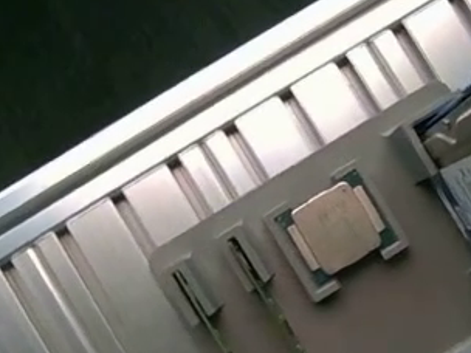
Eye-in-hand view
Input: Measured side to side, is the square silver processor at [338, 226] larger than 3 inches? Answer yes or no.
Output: no
